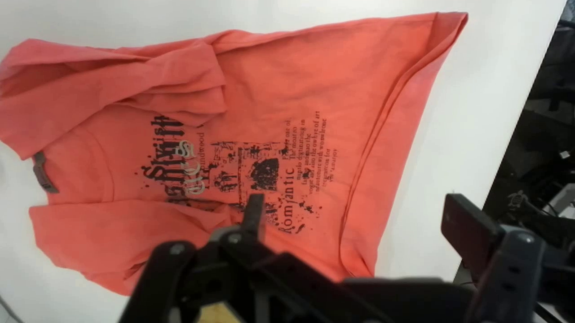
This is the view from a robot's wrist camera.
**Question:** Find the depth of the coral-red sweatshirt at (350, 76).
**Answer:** 378 mm

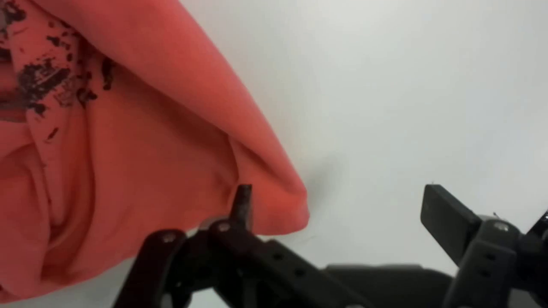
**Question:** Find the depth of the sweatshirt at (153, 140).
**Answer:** 200 mm

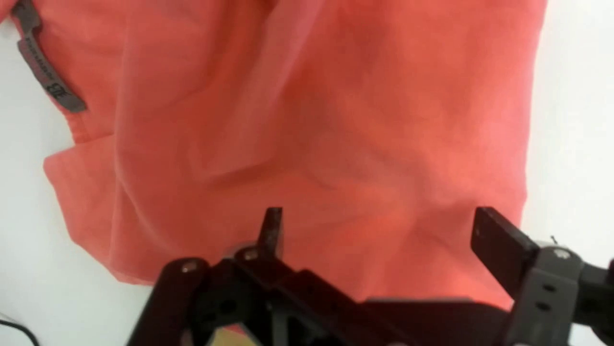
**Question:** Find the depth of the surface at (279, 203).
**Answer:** 192 mm

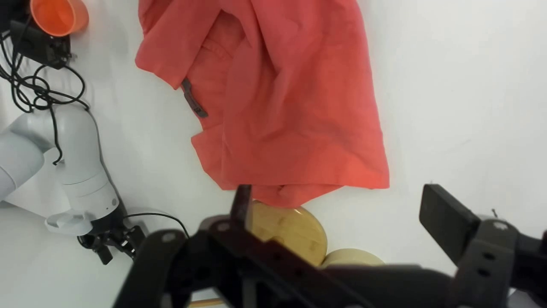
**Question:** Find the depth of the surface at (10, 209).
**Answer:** 747 mm

